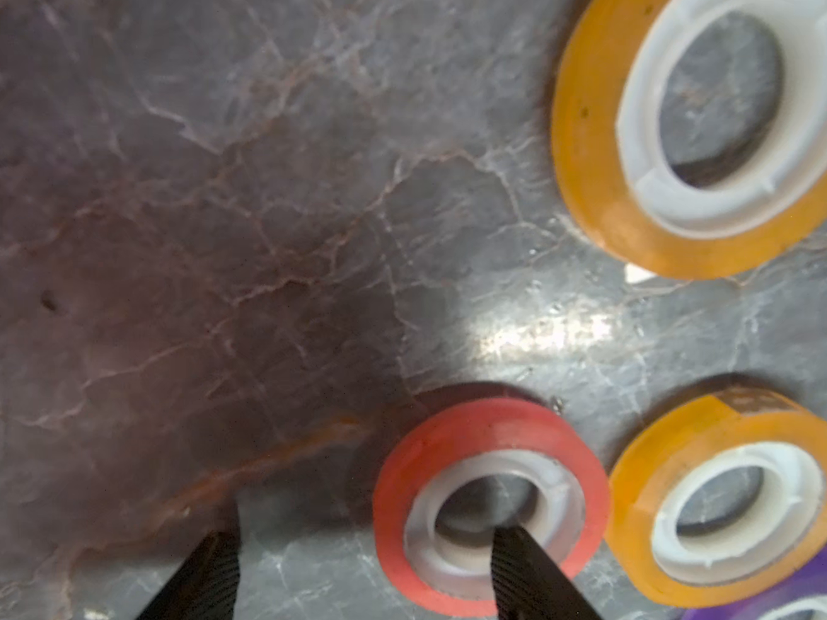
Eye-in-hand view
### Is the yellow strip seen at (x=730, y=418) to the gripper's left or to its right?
Right

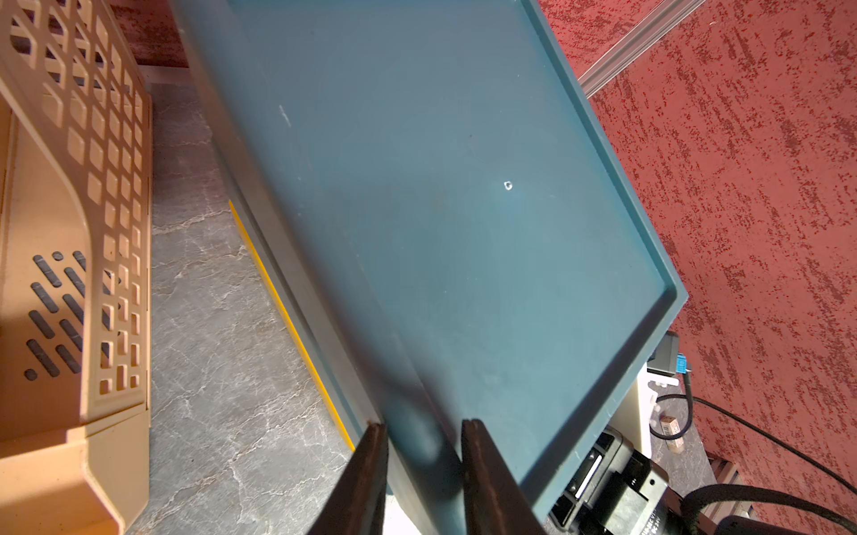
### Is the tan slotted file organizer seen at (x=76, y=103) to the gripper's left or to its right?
Left

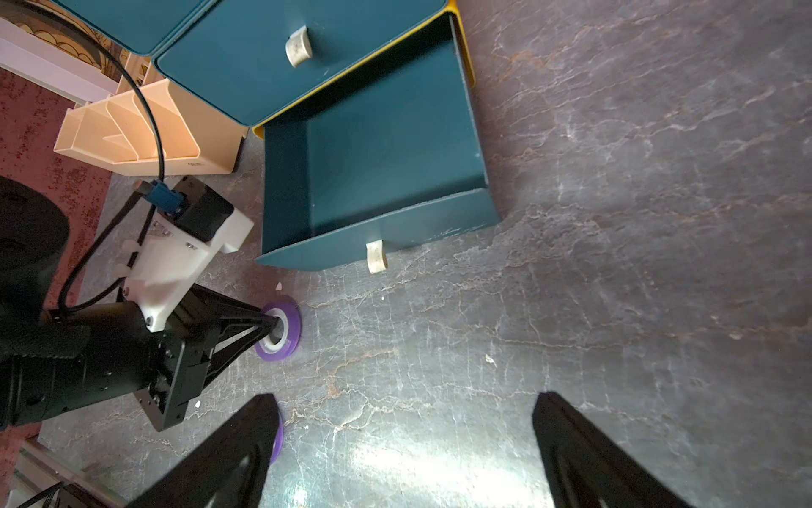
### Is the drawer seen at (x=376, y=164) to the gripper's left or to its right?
Left

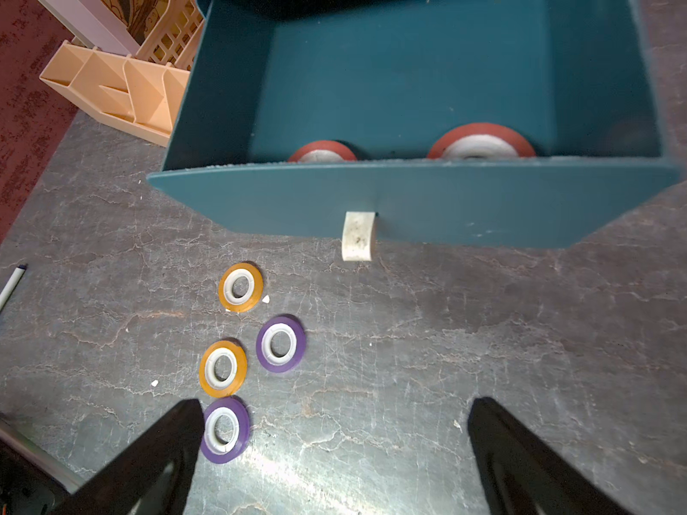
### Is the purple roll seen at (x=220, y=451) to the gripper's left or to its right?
Left

